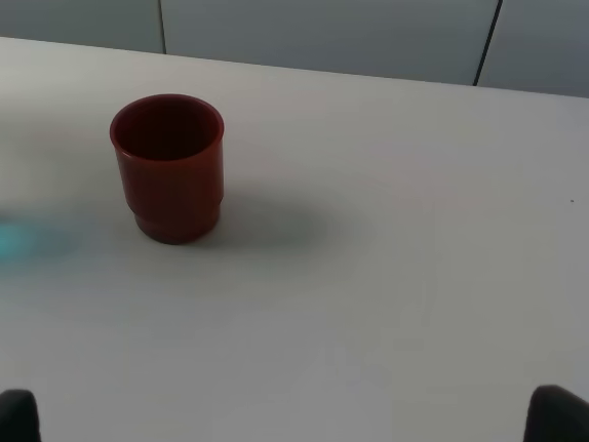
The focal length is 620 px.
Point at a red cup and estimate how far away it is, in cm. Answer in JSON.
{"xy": [165, 135], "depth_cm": 45.3}
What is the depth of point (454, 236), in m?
0.477
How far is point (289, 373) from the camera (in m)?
0.395
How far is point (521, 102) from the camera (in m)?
0.589
